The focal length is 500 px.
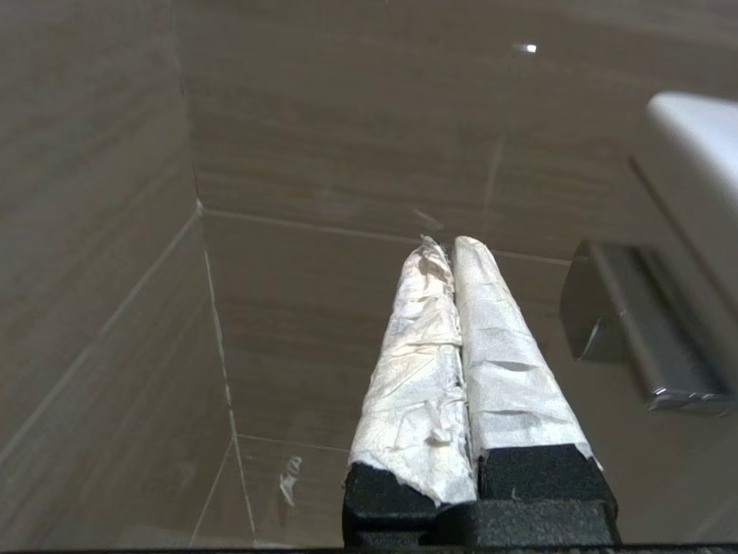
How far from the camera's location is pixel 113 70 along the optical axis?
13.14 inches

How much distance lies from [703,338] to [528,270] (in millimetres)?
296

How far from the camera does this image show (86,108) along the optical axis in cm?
31.5

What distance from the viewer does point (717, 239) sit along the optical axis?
0.588ft

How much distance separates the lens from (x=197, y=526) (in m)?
0.621

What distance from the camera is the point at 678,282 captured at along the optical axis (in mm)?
198

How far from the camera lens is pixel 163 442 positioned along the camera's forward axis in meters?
0.487

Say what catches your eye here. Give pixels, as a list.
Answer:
- grey tiled wall (337,155)

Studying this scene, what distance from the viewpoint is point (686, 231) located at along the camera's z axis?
7.78 inches

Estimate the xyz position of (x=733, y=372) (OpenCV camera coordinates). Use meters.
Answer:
(0.128, 0.033, 0.166)

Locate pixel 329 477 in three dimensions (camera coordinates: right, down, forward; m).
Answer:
(-0.058, 0.306, 0.762)

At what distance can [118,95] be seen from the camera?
13.50 inches
